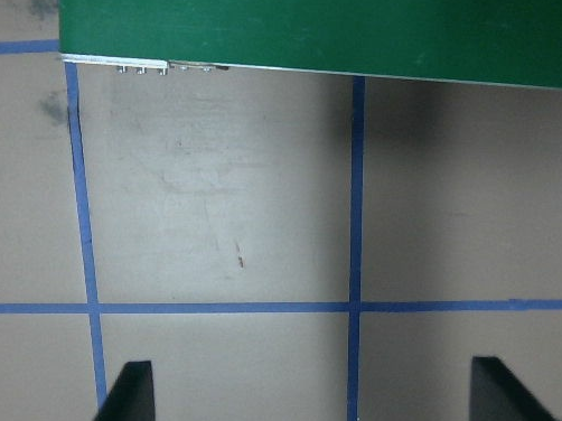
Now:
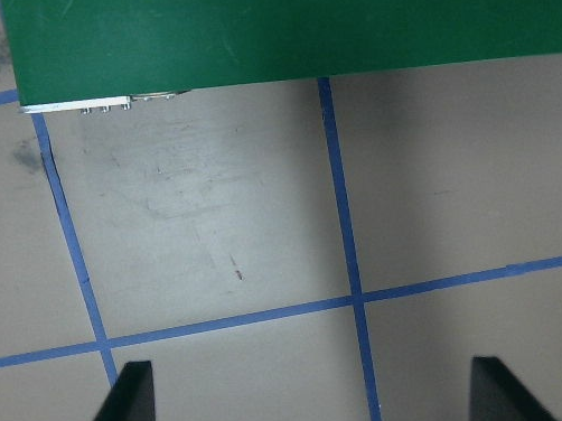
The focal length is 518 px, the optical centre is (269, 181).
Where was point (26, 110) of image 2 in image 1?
[63, 57]
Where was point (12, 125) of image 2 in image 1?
[45, 75]
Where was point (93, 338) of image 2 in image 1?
[84, 300]
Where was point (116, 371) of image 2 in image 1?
[102, 338]
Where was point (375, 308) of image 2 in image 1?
[370, 319]
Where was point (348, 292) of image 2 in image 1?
[346, 299]
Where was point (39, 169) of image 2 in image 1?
[63, 123]
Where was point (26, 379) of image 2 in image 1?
[11, 330]
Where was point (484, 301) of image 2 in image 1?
[480, 332]
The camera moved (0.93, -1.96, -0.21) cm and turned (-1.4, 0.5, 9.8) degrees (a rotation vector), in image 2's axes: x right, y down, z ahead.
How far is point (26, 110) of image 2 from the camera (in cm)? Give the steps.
Match in image 1: (63, 57)
Lens distortion: small
Without the rotation = (63, 57) rotated by (1.4, -0.5, -9.8) degrees = (37, 81)
Shift in y = 81 - 110 = -29 px
Pixels from centre = 81 - 181 = -100 px
Depth = (focal length * move down - pixels from centre * move ahead) / shift = (518 * (-1.96) - (-100) * (-0.21)) / (-29) = (-1015.28 - 21) / (-29) = -1036.28 / (-29) = 35.7 cm
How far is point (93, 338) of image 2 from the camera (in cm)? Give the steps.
Match in image 1: (84, 300)
Lens distortion: small
Without the rotation = (84, 300) rotated by (1.4, -0.5, -9.8) degrees = (102, 317)
Shift in y = 317 - 338 = -21 px
Pixels from centre = 317 - 181 = 136 px
Depth = (focal length * move down - pixels from centre * move ahead) / shift = (518 * (-1.96) - 136 * (-0.21)) / (-21) = (-1015.28 - (-28.56)) / (-21) = -986.72 / (-21) = 47.0 cm
